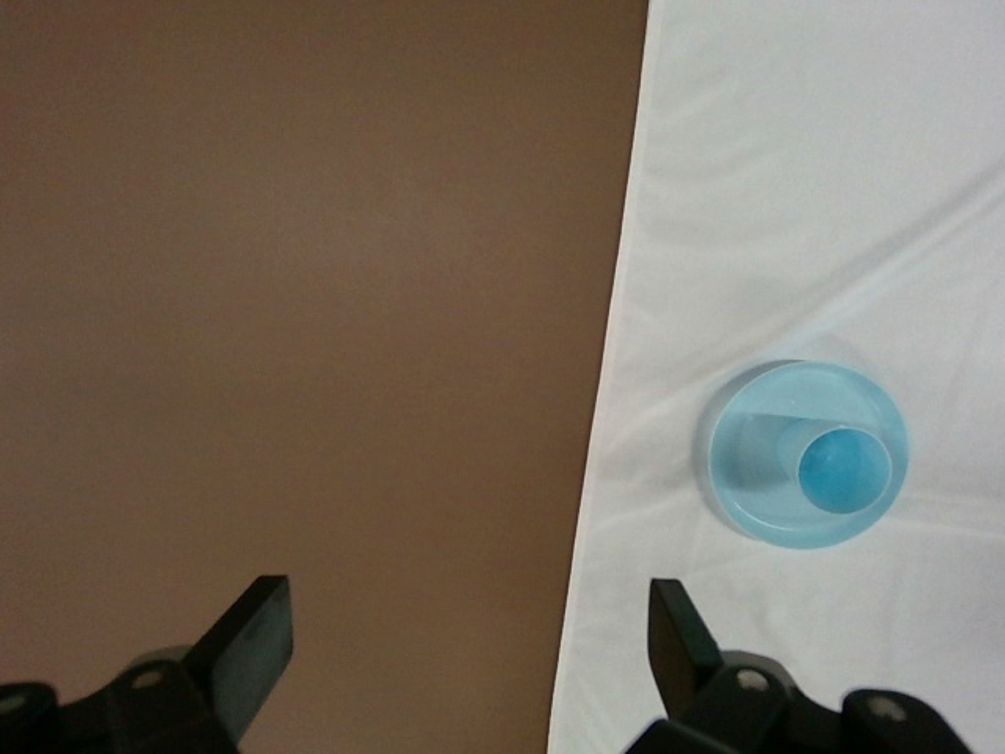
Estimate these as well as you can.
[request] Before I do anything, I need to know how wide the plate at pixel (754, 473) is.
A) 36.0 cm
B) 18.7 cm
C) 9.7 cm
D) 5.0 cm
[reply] B
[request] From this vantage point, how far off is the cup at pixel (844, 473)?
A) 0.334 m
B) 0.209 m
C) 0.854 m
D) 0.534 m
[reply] D
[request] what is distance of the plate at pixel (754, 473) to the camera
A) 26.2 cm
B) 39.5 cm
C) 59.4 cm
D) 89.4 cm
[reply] C
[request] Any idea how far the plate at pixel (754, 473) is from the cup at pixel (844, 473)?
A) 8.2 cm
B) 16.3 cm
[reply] A
